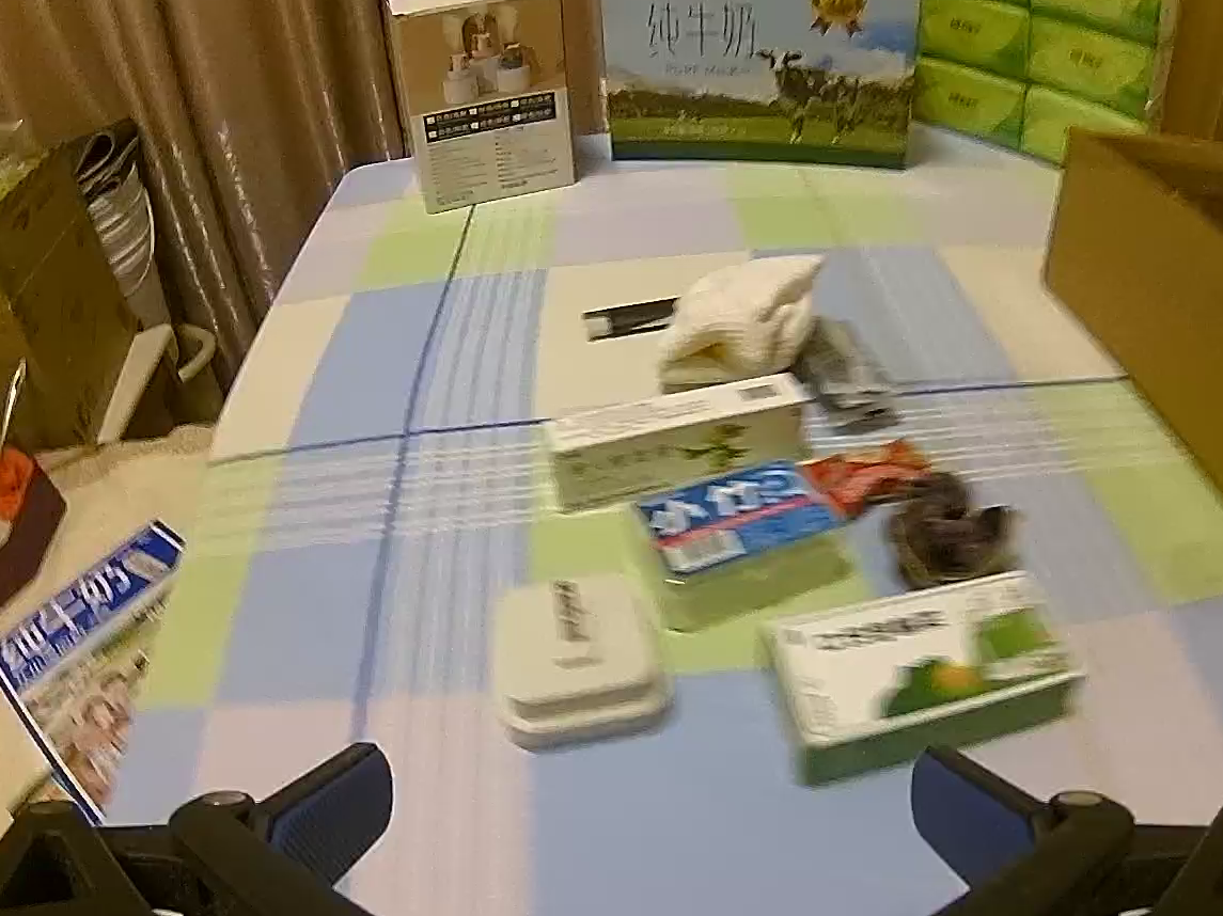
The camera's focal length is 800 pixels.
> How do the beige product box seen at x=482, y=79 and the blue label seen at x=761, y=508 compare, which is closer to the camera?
The blue label.
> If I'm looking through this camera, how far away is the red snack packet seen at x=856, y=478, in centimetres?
Approx. 37.7 centimetres.
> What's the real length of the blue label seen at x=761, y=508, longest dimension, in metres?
Approx. 0.076 metres.
